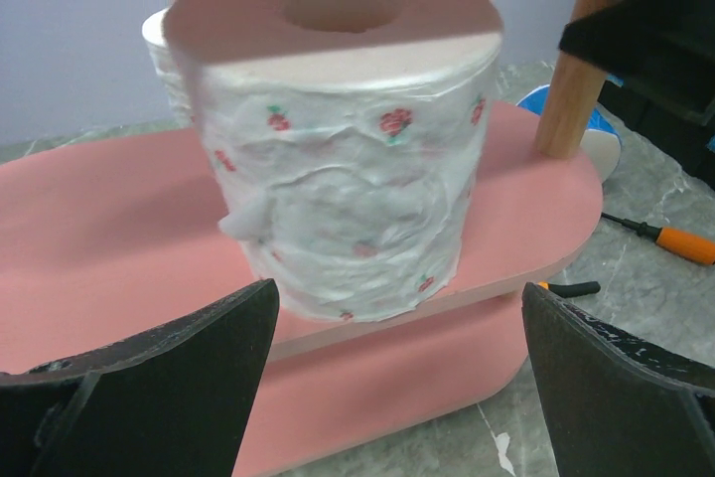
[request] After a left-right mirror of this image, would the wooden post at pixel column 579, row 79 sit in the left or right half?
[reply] left
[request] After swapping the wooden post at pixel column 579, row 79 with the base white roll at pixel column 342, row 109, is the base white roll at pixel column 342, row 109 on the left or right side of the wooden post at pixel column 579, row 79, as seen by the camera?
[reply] right
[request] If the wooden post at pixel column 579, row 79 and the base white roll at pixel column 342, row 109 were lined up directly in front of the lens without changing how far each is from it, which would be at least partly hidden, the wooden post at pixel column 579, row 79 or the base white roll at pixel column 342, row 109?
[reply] the wooden post
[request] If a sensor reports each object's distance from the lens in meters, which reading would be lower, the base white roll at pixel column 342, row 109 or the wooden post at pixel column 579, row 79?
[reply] the base white roll
